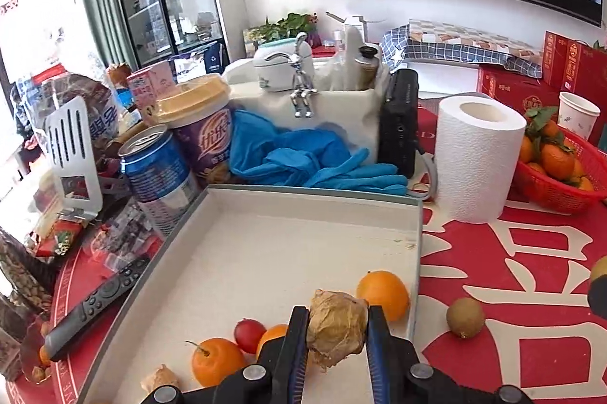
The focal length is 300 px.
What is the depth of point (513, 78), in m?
1.066
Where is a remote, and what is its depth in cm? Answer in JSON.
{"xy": [97, 313], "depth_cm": 20.3}
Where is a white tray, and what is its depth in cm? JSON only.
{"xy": [295, 230], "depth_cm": 26.6}
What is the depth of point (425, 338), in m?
0.189
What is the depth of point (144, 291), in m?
0.203
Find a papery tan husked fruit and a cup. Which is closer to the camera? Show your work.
Papery tan husked fruit: at (336, 330), depth ~ 10.6 cm
Cup: at (198, 124), depth ~ 24.1 cm
Compare the depths: 10.6 < 24.1
Closer: papery tan husked fruit
